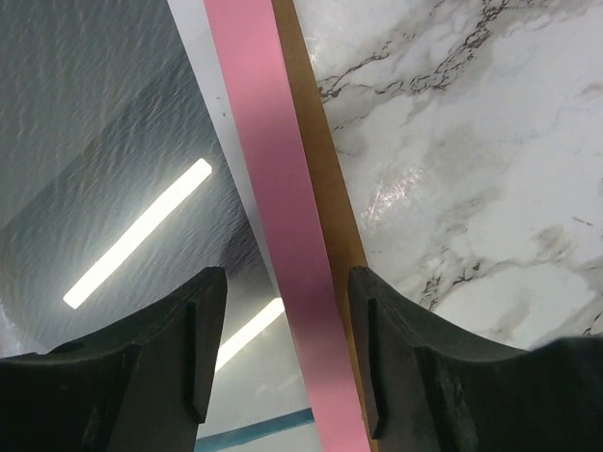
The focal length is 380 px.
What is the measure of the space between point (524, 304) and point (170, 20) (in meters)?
0.191

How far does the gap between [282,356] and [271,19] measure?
0.138 m

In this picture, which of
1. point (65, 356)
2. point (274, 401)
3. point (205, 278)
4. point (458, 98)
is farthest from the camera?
point (274, 401)

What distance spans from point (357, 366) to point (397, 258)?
0.051 m

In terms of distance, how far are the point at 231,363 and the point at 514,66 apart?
17.4 cm

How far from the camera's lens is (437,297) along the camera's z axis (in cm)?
17.2

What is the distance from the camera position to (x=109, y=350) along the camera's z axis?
0.069 meters

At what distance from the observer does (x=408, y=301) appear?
104 mm

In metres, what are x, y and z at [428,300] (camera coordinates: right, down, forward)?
(0.058, 0.034, 0.172)

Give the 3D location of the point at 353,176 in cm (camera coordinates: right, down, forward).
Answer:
(2.1, -2.0, 15.5)

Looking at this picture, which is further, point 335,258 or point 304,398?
point 304,398

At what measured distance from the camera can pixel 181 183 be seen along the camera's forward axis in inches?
5.96

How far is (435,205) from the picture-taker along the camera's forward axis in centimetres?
16.0

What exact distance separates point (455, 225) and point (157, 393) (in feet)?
0.434

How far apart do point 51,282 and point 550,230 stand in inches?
8.55

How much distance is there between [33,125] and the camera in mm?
143

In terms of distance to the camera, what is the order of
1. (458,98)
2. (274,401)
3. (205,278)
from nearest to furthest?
1. (205,278)
2. (458,98)
3. (274,401)

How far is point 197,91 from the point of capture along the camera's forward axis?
0.142m

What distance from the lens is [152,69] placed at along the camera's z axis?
140 mm

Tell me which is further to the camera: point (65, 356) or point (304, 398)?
point (304, 398)

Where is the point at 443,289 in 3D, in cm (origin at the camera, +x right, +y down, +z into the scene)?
(6.4, 2.9, 17.1)

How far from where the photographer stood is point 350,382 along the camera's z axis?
0.525ft

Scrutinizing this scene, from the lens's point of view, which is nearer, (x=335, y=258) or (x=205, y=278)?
(x=205, y=278)
